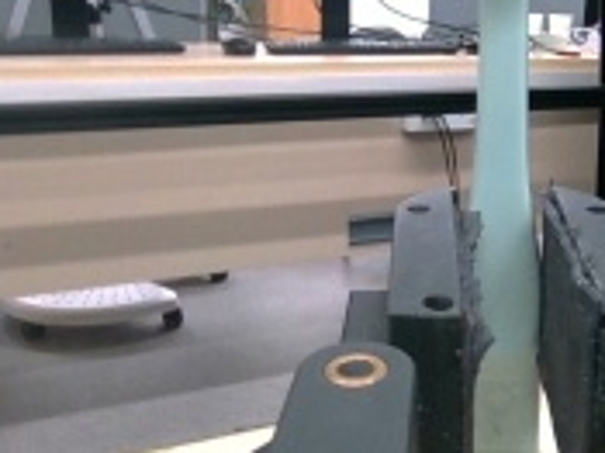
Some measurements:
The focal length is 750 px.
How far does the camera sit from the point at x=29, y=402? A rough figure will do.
176 centimetres
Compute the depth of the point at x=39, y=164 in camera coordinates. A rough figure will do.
143 centimetres
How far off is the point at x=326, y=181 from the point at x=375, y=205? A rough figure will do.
12 centimetres
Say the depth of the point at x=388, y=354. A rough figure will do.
7 centimetres
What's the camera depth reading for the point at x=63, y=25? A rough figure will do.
186 centimetres
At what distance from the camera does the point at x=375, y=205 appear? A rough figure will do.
160 centimetres
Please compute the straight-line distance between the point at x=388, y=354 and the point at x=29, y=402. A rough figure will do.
183 centimetres
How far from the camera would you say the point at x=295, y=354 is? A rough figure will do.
192 centimetres
